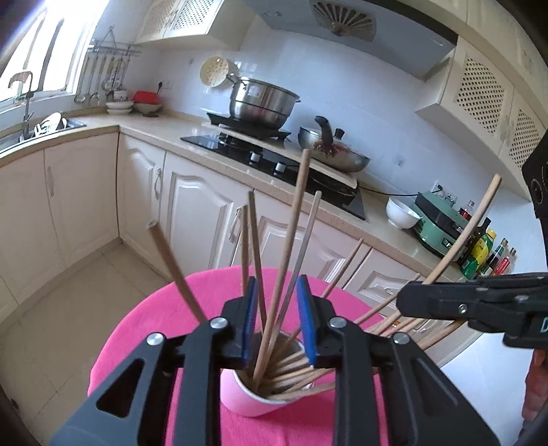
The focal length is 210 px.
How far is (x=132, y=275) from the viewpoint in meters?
0.973

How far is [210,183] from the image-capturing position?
685mm

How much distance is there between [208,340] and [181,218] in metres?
0.823

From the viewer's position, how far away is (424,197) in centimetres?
73.1

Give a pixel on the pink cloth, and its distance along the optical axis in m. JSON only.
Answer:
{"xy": [153, 325], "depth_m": 0.237}

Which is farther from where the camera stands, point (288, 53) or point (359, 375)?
point (288, 53)

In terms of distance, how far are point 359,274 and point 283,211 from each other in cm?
32.0

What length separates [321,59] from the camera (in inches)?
32.50

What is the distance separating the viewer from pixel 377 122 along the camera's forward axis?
0.879 metres

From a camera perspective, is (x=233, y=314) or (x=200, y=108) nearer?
(x=233, y=314)

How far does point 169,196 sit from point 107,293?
2.122 feet

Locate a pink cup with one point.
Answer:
(240, 394)

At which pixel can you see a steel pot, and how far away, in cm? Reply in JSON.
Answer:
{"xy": [263, 101], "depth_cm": 69.6}

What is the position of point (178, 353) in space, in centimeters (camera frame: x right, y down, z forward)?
(-3.6, 4.6, 6.3)

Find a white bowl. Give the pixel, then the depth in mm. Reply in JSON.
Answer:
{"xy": [401, 212], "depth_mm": 669}

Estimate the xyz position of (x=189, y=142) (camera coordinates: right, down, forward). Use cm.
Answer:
(-32.5, -33.1, 71.2)

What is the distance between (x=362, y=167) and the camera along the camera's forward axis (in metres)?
0.736

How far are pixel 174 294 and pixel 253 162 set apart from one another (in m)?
0.547

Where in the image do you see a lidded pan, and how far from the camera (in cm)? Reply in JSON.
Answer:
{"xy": [336, 151], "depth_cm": 66.2}

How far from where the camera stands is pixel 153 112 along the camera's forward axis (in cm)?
112.2

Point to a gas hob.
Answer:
(274, 161)

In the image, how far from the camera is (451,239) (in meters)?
0.578

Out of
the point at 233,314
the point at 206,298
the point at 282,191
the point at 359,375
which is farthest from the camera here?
the point at 282,191
